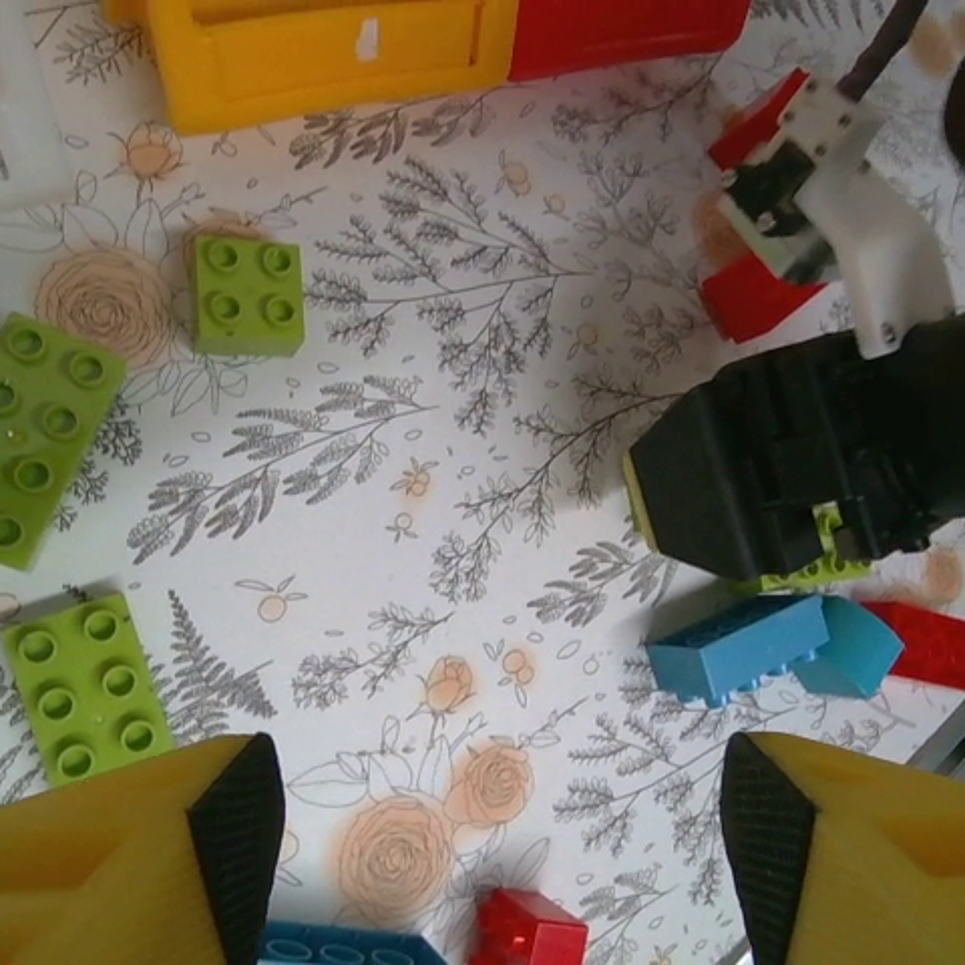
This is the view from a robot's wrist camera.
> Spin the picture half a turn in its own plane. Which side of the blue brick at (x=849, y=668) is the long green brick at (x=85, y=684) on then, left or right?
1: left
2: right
2
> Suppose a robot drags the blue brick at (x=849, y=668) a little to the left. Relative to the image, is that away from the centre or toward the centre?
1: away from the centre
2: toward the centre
2
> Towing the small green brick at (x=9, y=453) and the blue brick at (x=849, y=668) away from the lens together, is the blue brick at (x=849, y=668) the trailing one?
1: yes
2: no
2
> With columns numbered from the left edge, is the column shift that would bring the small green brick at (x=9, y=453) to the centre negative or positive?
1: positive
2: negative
1
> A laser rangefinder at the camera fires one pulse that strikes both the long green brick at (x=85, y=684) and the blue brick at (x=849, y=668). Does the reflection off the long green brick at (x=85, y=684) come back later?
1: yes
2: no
2
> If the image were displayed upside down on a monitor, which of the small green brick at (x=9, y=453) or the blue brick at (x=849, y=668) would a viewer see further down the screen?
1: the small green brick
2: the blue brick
1
